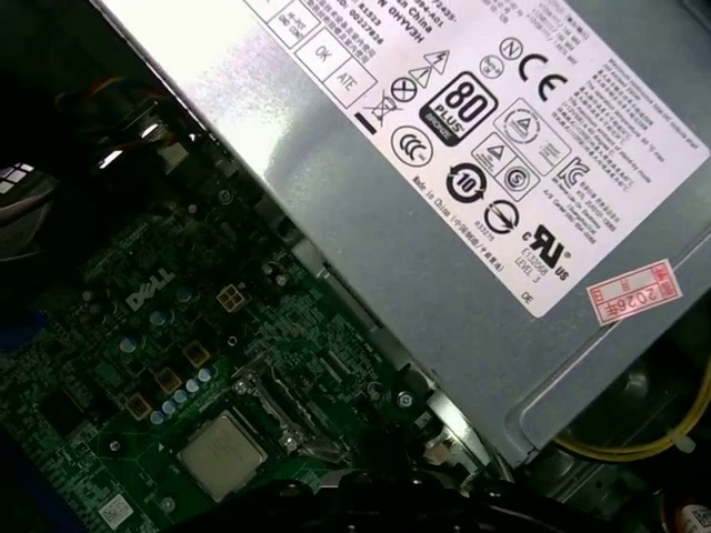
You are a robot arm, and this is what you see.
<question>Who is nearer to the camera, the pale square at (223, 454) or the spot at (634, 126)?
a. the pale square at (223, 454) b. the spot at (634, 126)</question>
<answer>b</answer>
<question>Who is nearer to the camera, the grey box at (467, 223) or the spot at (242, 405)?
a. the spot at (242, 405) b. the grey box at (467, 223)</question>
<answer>b</answer>
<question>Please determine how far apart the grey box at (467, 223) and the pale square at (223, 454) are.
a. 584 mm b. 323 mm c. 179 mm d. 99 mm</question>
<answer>c</answer>
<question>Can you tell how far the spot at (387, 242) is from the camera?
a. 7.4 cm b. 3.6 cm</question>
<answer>a</answer>
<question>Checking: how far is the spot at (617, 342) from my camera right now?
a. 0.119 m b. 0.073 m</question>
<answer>b</answer>
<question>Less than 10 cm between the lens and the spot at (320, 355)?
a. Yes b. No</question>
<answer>b</answer>
